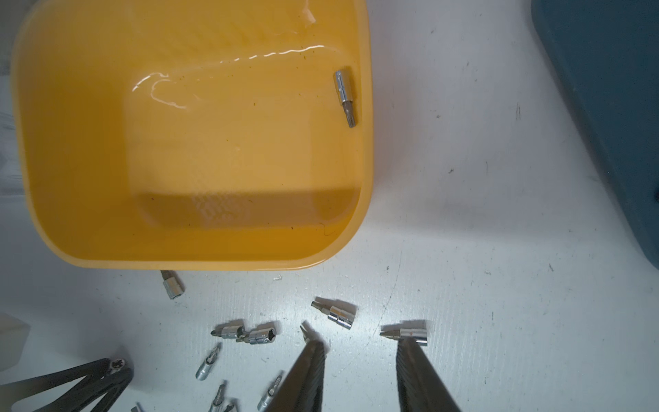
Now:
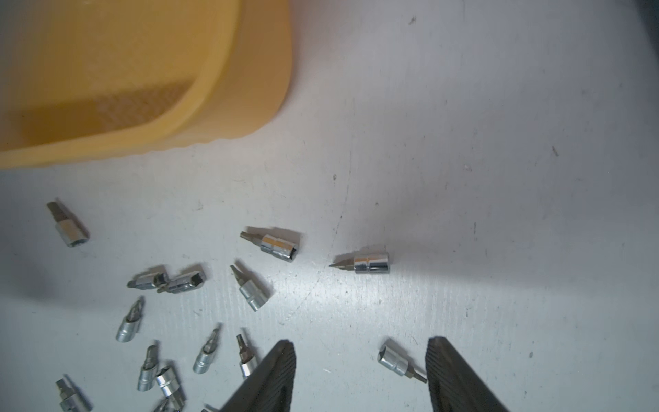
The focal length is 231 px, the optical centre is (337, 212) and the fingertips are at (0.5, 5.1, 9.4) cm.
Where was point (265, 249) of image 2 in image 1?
[331, 317]
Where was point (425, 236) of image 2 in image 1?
[454, 318]
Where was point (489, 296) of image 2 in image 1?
[503, 369]
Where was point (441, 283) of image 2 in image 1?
[466, 355]
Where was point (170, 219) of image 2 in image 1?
[253, 284]
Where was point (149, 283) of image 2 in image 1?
[233, 335]
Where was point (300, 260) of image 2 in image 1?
[355, 327]
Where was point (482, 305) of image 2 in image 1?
[497, 375]
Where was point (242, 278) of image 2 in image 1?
[306, 336]
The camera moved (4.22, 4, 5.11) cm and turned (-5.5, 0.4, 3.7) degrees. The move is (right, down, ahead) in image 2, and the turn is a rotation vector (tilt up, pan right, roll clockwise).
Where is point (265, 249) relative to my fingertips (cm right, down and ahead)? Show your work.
Match in image 1: (331, 317)
Lens distortion: small
With the camera's turn undone = (331, 317) rotated by (5.5, -0.4, -3.7) degrees = (335, 292)
Disparity in x = 335 - 265 = 70 px
Pixels from centre = 335 - 337 = -2 px
Depth = (focal length * move right - pixels from centre * move ahead) / disparity = (231 * 4.22 - (-2) * 5.11) / 70 = (974.82 - (-10.22)) / 70 = 985.04 / 70 = 14.1 cm
Right of the camera: about -4.4 cm
Down from the camera: about 2.1 cm
Offset = (right, down, depth) - fingertips = (-4.4, 2.1, 14.1) - (0.5, 5.1, 9.4) = (-4.9, -3.0, 4.7) cm
Would the fingertips close on that exact spot? no
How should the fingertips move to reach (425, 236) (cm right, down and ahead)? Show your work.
Match in image 1: (454, 318)
Lens distortion: small, but non-square pixels can throw off triangulation
Estimated depth: about 13.5 cm
Right of the camera = (x - centre x) * depth / focal length = (425 - 337) * 13.5 / 231 = 5.1 cm
Down from the camera = (y - centre y) * depth / focal length = (236 - 212) * 13.5 / 231 = 1.4 cm
Offset = (right, down, depth) - fingertips = (5.1, 1.4, 13.5) - (0.5, 5.1, 9.4) = (4.6, -3.7, 4.1) cm
Would the fingertips close on that exact spot? no
